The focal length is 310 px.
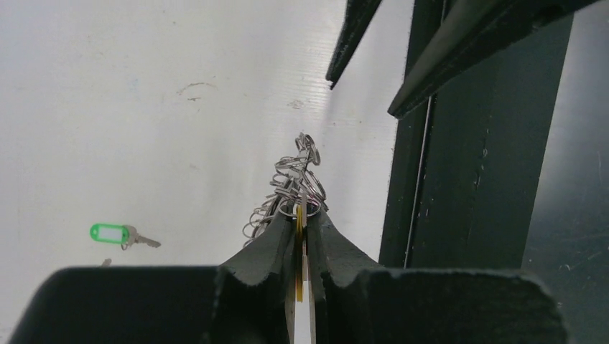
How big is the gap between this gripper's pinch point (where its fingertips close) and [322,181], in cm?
21.1

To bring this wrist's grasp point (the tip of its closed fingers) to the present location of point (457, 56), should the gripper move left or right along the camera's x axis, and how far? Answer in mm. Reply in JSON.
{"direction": "right", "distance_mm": 65}

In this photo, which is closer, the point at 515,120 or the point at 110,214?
the point at 515,120

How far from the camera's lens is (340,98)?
0.35 m

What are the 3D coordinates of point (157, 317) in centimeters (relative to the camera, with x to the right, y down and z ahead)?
(-1.5, 1.4, 3.1)

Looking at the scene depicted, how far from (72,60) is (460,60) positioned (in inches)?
16.18

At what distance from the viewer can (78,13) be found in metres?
0.35

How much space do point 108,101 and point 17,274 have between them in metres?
0.25

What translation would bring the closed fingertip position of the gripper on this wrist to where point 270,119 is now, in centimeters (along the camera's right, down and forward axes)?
(-4.1, -8.1, 20.3)

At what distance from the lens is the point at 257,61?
0.34 metres

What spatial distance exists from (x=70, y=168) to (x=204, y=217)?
172 mm

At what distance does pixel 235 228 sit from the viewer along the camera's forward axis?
0.37m

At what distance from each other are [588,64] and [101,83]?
21.18 inches

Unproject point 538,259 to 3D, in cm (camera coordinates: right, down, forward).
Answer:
(26.8, 9.8, 35.8)

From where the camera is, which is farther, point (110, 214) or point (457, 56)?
point (110, 214)

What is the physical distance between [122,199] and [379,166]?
30.6 centimetres

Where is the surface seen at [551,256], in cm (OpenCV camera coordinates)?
(28.2, 9.4, 35.7)

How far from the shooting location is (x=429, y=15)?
0.33 meters

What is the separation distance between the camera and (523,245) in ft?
1.17

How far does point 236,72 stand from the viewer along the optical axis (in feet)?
1.14

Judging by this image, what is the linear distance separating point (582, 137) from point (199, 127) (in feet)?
1.40

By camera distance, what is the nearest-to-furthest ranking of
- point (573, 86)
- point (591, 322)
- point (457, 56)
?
point (457, 56) < point (573, 86) < point (591, 322)

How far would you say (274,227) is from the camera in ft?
0.36

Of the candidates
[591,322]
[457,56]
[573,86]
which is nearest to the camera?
[457,56]

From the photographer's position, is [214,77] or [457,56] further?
[214,77]

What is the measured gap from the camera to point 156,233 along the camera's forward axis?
374 millimetres

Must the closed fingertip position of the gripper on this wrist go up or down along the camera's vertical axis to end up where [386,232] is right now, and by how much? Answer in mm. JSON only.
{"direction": "down", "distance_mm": 49}
